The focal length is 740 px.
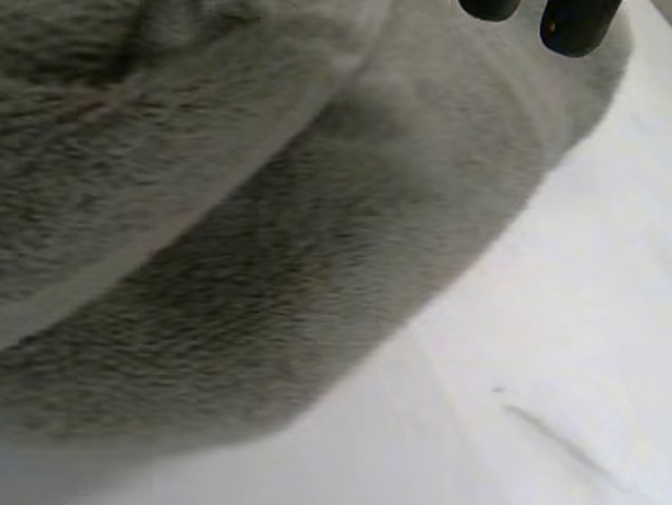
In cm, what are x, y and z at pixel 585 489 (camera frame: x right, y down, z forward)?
(7.5, 7.2, 23.3)

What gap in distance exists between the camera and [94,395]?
15.7 centimetres

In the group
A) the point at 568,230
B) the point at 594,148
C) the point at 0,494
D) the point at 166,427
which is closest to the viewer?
the point at 0,494

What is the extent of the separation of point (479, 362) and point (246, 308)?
8.3 cm

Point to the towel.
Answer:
[159, 189]

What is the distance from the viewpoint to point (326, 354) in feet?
0.639

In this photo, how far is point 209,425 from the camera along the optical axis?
167mm

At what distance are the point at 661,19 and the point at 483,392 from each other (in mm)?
551

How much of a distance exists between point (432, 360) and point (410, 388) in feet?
0.051

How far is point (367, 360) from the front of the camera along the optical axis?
204mm

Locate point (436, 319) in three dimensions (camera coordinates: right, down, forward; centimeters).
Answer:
(3.0, 2.0, 22.9)

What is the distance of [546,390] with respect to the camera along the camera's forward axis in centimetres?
24.7

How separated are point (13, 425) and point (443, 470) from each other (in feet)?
0.363

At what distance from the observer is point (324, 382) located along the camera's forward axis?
0.624ft

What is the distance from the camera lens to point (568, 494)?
0.227 meters

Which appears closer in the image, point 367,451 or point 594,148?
point 367,451

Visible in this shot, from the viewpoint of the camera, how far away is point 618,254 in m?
0.332

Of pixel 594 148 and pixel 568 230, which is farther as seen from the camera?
pixel 594 148
